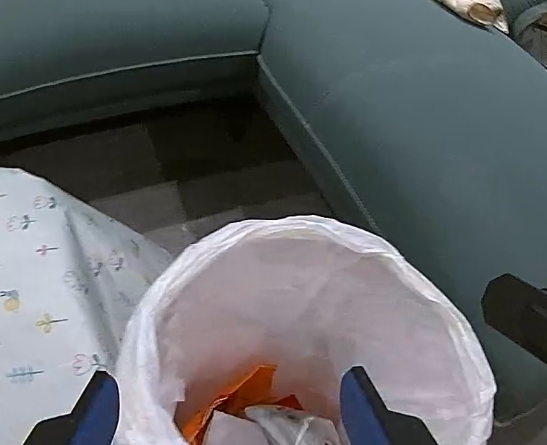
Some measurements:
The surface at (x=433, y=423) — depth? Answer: 30.8 cm
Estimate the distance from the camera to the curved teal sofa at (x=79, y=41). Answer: 63.9 cm
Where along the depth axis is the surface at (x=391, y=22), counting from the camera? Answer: 78.0 cm
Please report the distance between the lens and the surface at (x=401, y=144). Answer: 57.8 cm
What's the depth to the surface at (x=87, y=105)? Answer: 72.3 cm
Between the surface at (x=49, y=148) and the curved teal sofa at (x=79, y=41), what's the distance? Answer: 38.9 cm
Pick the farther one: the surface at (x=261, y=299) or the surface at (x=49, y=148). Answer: the surface at (x=49, y=148)
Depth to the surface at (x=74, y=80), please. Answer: 66.2 cm
